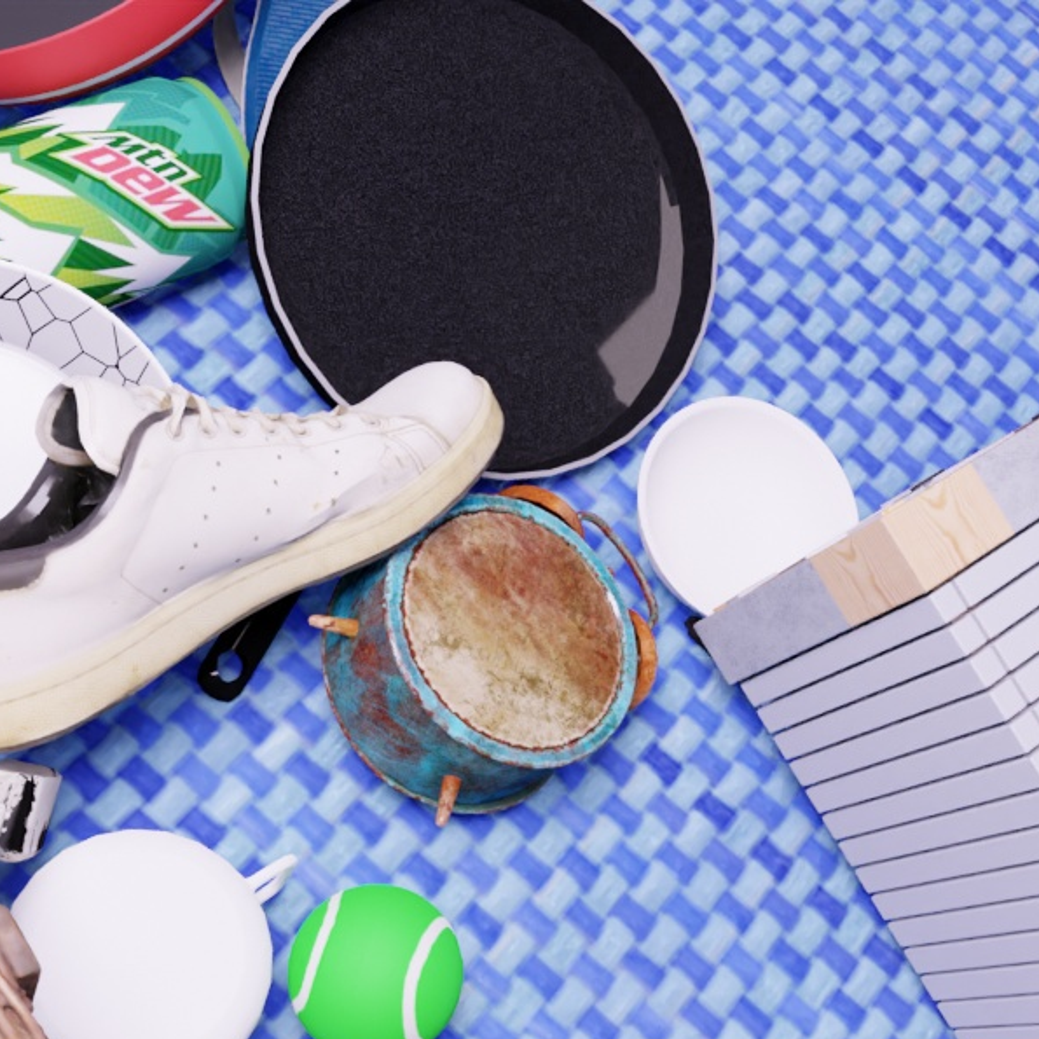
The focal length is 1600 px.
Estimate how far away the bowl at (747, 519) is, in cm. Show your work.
Edge pixels: (645, 549), (826, 444)
Actual size ≈ 9.5 cm
Size in pixels = √((826 − 645)² + (549 − 444)²) = 209 px
Depth = focal length × actual size / size in pixels = 1600 × 9.5 / 209 = 72.7 cm
